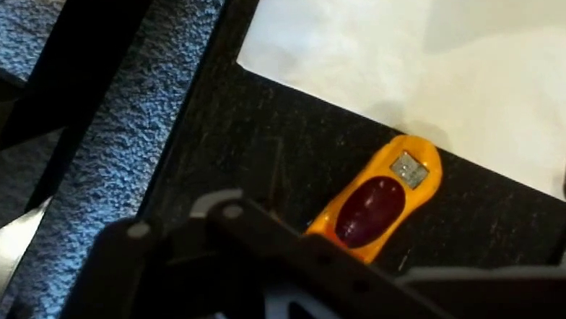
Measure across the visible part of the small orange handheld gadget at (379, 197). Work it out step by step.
Physical size ≈ 2.7 cm
Endpoints: (357, 177), (403, 220)
Apparent size = √((403 - 357)² + (220 - 177)²) = 63 px
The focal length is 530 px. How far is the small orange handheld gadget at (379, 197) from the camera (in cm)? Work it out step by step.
Depth = focal length × physical size / apparent size = 530 × 2.7 / 63 = 22.7 cm
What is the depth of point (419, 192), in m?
0.224
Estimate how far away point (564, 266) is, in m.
0.242
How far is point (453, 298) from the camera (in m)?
0.090
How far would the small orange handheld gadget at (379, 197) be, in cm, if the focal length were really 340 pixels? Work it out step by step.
Depth = focal length × physical size / apparent size = 340 × 2.7 / 63 = 14.6 cm
